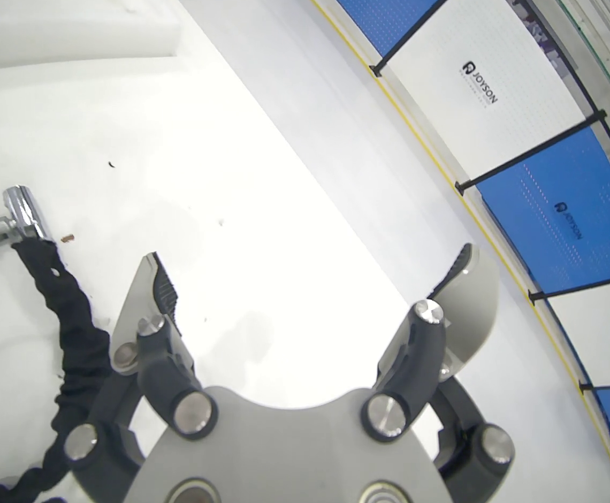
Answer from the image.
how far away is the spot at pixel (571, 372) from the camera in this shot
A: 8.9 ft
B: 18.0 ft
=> A
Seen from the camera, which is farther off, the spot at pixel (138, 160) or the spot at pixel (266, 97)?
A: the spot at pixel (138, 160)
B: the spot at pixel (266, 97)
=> B
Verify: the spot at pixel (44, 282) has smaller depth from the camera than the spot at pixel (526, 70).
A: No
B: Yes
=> B
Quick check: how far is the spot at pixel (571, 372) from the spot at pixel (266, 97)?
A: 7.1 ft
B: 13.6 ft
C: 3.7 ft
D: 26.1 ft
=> B
